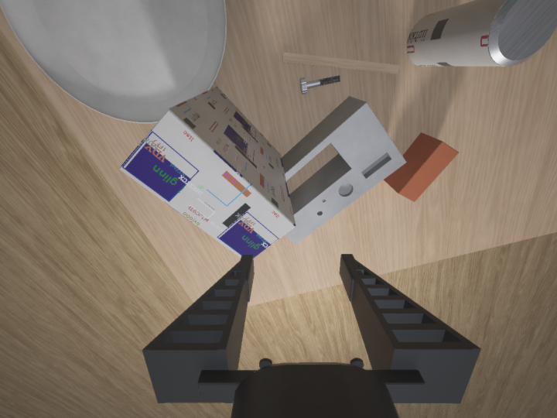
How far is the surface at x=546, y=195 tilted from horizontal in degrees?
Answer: 0
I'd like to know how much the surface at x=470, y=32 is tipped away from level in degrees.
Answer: 90
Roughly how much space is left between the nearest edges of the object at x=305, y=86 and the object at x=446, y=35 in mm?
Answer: 86
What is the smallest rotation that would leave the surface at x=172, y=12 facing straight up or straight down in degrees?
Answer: 0
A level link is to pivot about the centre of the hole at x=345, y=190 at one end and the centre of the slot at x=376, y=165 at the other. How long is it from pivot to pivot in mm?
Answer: 48
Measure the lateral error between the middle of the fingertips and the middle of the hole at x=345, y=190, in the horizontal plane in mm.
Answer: 88
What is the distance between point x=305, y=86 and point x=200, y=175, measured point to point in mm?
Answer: 203
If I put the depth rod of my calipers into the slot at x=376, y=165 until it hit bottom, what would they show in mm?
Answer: 12
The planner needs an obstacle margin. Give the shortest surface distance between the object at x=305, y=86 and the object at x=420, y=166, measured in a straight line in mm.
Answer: 147
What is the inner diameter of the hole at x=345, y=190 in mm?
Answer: 20
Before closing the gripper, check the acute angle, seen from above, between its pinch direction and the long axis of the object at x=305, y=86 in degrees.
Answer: 9
